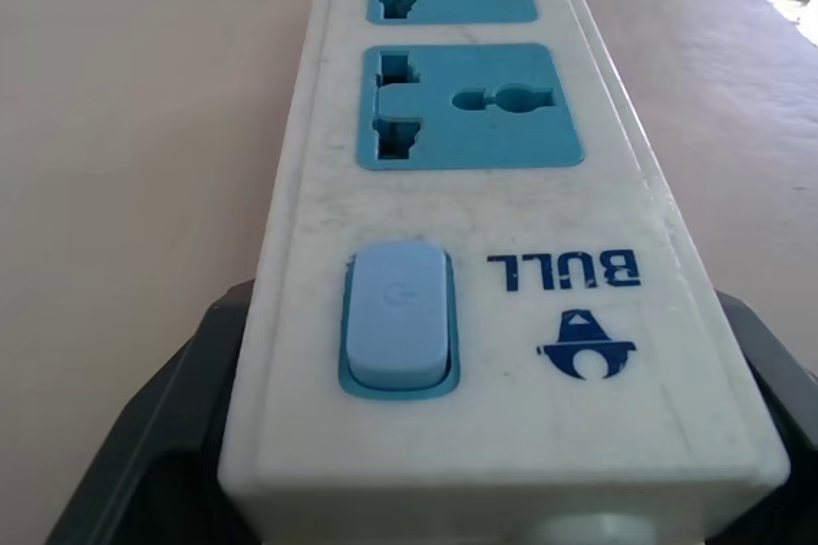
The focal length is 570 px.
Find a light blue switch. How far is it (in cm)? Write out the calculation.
Pixel: (398, 293)
Opposite edges: (349, 314), (447, 314)
Span in the image = 447 - 349 = 98 px
True span ≈ 1.1 cm
Distance from the camera = focal length · true span / span in the image = 570 · 1.1 / 98 = 6.4 cm
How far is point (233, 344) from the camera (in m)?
0.07
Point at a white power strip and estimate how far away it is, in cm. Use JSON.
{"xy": [599, 422], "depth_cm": 5.8}
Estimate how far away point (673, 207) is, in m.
0.07
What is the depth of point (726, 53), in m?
0.21
